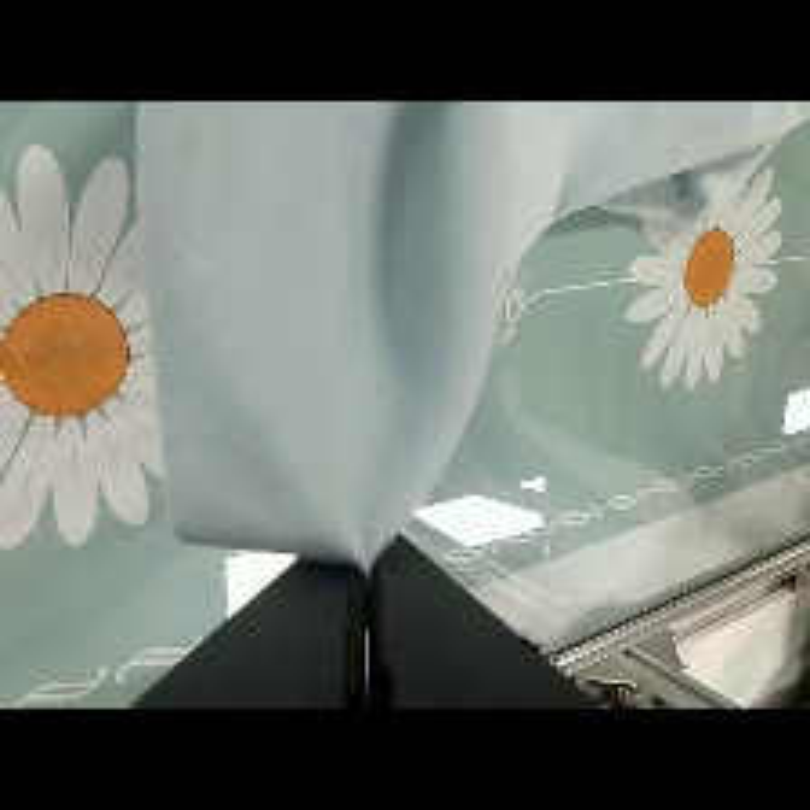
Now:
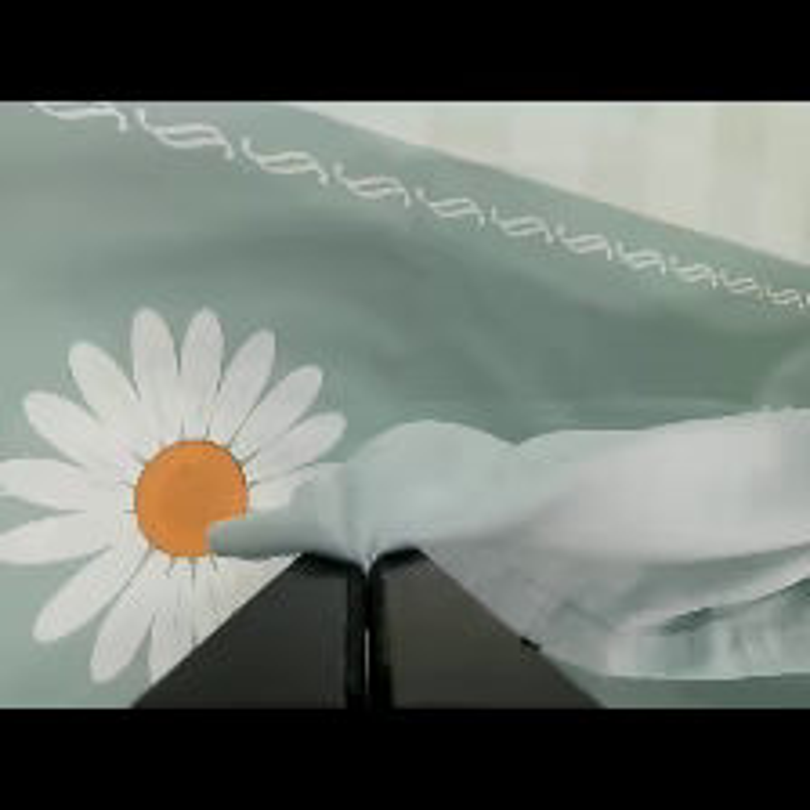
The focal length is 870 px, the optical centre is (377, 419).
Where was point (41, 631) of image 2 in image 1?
out of view
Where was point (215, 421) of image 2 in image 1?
[73, 270]
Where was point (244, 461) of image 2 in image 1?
[115, 307]
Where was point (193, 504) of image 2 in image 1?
[68, 362]
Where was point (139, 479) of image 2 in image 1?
[1, 346]
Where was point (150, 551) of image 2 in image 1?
[31, 417]
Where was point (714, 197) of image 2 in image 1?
out of view
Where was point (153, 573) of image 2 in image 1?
[41, 438]
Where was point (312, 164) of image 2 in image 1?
out of view
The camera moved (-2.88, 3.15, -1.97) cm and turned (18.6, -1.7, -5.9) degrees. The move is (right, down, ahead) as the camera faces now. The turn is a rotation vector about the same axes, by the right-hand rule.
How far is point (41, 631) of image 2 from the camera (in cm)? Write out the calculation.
Match in image 1: out of view, so can't triangulate
Depth by eye: about 25.7 cm
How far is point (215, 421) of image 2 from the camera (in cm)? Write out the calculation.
Match in image 1: (73, 270)
Lens distortion: small
Without the rotation = (73, 270) rotated by (-18.6, 1.7, 5.9) degrees = (106, 526)
Shift in x = 106 - 215 = -109 px
Pixels from centre = 106 - 377 = -271 px
Depth = (focal length * move right - pixels from centre * move ahead) / shift = (870 * (-2.88) - (-271) * (-1.97)) / (-109) = (-2505.6 - 533.87) / (-109) = -3039.47 / (-109) = 27.9 cm
